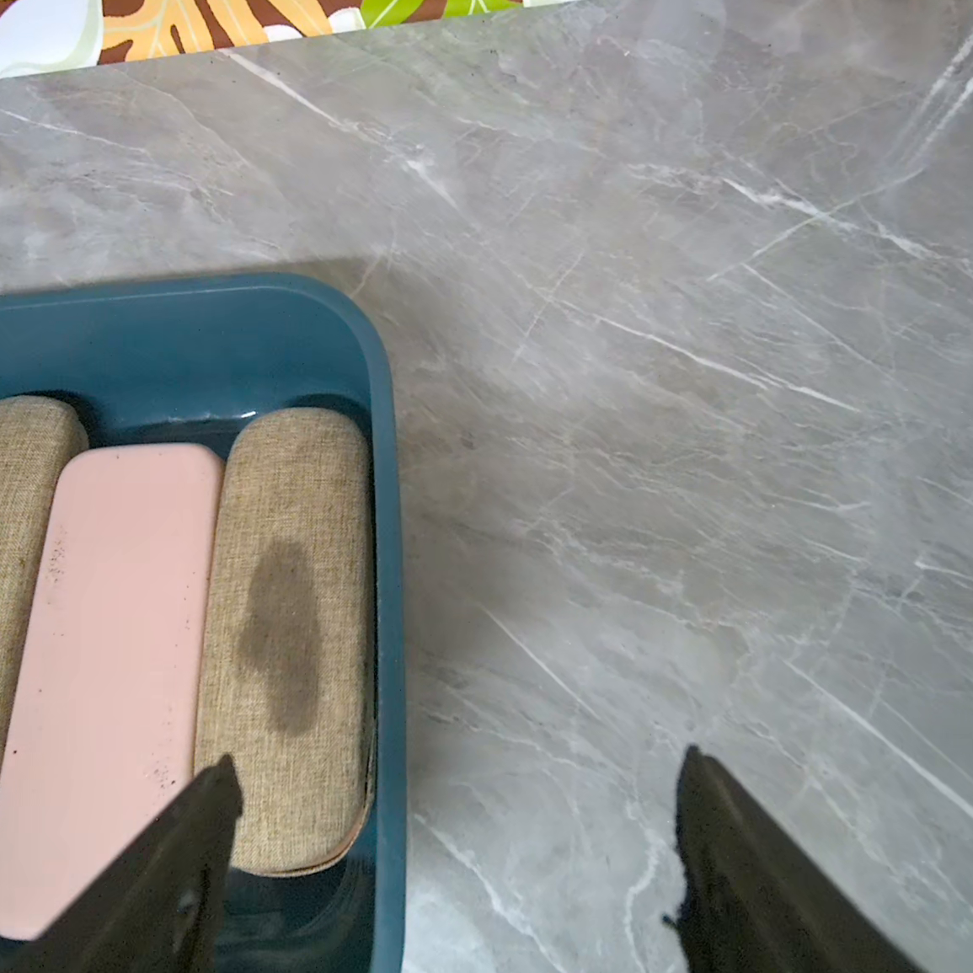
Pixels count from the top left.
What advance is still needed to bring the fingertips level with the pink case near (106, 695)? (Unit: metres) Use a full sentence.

The fingertips would draw even with the pink case near (106, 695) after a forward move of 0.09 metres.

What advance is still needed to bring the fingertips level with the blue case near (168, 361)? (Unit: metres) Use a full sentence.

The fingertips would draw even with the blue case near (168, 361) after a forward move of 0.18 metres.

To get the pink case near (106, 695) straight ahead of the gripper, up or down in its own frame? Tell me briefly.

It's down in the gripper's frame.

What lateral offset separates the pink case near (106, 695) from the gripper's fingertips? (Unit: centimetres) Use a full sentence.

The arm's lateral step to align the jaws with the pink case near (106, 695) is 12 centimetres left.

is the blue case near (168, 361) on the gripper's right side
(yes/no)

No.

